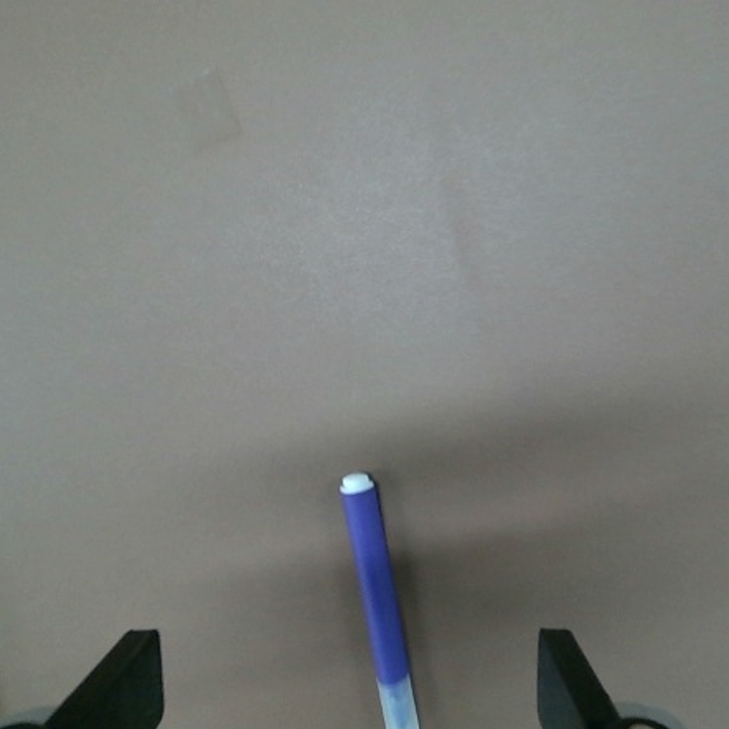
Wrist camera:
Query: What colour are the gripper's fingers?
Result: The gripper's fingers are black.
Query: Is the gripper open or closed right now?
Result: The gripper is open, with its two fingers spread wide apart.
Query: how far do the fingers have to go forward to get to the purple pen near (380, 612)
(in cm) Leave out the unit.
Result: 12.0
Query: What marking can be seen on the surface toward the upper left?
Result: A faint, pale four-sided patch
